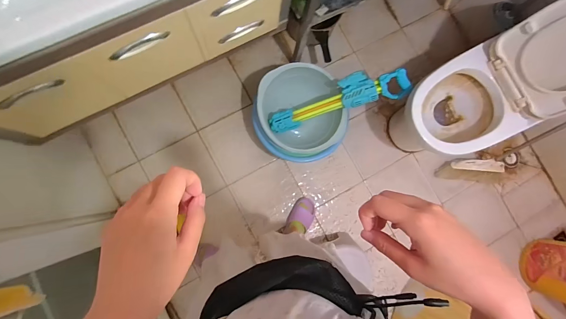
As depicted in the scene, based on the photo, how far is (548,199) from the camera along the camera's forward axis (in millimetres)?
1311

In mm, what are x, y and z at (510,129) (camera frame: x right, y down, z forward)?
(815, -108, 1003)

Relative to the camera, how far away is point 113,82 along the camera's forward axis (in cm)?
82.7

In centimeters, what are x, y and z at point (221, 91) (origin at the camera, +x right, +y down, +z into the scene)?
(-28.6, -31.2, 129.3)

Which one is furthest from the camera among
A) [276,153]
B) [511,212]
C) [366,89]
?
[511,212]

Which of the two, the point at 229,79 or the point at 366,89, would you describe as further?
the point at 229,79

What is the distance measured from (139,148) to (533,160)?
6.021ft

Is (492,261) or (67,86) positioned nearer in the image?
(492,261)

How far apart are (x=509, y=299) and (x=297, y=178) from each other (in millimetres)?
1089

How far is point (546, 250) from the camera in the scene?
1214mm

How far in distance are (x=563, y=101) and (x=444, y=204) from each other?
2.140 ft

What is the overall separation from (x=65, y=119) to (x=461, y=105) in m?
1.418

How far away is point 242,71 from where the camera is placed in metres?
1.353

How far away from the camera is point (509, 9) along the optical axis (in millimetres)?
1120

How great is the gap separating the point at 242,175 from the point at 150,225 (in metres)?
1.062

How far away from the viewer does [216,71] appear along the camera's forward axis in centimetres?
128.1

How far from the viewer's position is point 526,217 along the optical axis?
1316 millimetres

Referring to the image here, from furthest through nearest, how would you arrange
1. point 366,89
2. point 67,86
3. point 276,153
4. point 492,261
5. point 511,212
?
point 511,212 > point 276,153 > point 366,89 > point 67,86 > point 492,261

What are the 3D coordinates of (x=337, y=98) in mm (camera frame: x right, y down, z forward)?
(224, -250, 1154)

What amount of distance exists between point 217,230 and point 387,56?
3.659 ft

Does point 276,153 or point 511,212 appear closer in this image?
point 276,153

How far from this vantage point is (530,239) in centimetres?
128.9

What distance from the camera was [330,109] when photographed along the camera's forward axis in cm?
114.2
